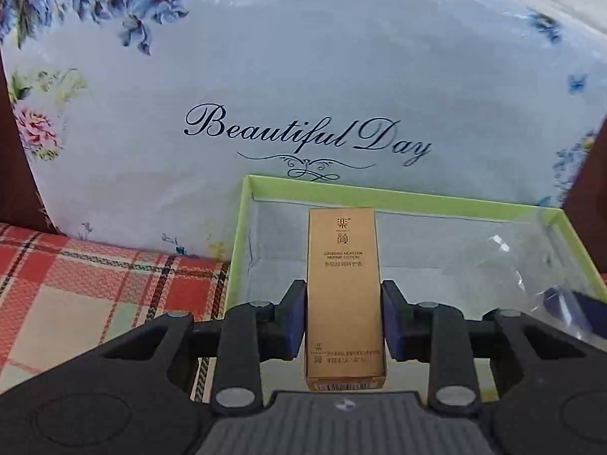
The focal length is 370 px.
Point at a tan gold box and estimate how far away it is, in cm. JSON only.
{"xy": [345, 357], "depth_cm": 12.2}
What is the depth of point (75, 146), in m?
0.23
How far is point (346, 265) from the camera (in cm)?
14.5
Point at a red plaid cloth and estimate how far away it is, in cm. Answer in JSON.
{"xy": [32, 300], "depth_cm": 22.2}
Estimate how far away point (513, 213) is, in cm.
29.9
